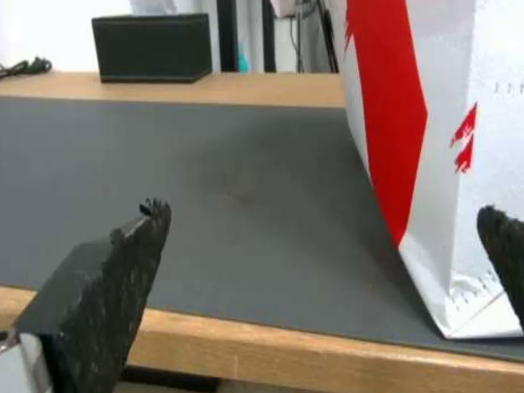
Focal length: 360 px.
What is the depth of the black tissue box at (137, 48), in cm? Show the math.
Physical span ≈ 22.6 cm
Edges: (96, 50), (210, 47)
Apparent span = √((210 - 96)² + (50 - 47)²) = 114 px
Distance = focal length · physical span / apparent span = 360 · 22.6 / 114 = 71.4 cm
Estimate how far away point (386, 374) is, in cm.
20.0
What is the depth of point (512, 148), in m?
0.17
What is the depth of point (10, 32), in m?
0.86
